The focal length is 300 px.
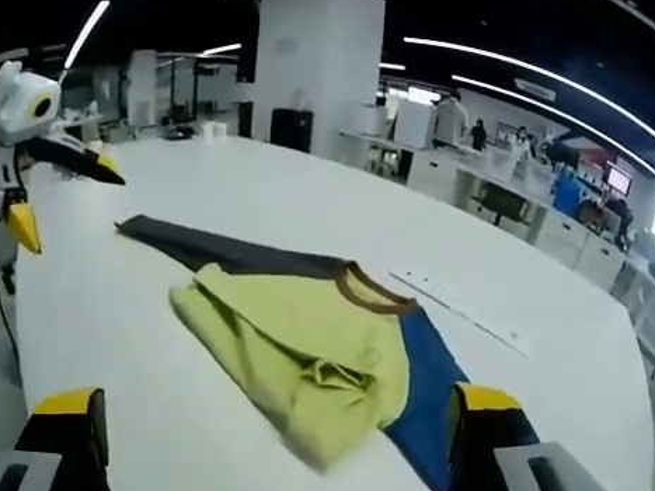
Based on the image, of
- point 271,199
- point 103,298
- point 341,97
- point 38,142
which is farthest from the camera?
point 341,97

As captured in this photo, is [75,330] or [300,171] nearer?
[75,330]

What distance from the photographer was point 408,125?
229.1cm

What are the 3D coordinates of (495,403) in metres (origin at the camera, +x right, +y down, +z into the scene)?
(0.067, 0.057, 0.088)

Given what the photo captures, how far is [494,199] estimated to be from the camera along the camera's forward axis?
275.2cm

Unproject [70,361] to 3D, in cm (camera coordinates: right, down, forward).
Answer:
(-28.8, 13.2, 22.5)

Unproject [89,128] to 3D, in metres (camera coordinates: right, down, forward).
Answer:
(-4.127, -2.236, 3.738)

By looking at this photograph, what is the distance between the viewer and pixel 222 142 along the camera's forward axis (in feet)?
4.58

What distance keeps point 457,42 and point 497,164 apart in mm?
3379

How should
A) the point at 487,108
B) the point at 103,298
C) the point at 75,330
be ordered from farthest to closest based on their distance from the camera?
1. the point at 487,108
2. the point at 103,298
3. the point at 75,330

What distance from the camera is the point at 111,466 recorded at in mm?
149

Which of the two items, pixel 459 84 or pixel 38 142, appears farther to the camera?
pixel 459 84

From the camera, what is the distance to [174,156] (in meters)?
1.07

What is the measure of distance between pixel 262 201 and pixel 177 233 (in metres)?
0.26

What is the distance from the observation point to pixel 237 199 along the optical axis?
71.8cm

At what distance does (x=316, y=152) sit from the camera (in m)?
2.91

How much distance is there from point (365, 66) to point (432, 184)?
163.5 cm

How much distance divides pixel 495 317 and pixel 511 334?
0.04 m

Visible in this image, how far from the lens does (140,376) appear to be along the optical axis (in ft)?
0.80

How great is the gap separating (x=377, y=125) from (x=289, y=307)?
2475mm

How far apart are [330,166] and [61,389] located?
1126 millimetres

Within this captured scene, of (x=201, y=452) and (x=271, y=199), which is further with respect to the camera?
(x=271, y=199)

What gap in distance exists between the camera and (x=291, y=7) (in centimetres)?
243.3
